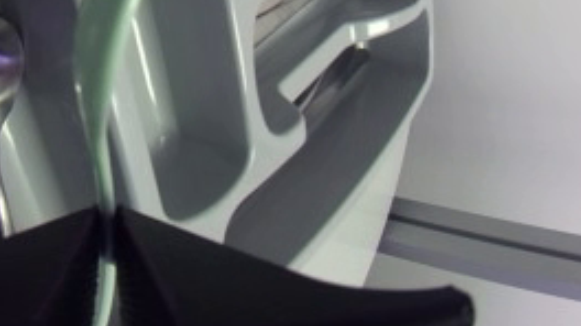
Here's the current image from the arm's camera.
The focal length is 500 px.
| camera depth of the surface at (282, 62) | 240 millimeters |
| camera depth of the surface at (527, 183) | 751 millimeters |
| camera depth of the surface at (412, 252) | 584 millimeters |
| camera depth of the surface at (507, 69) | 663 millimeters |
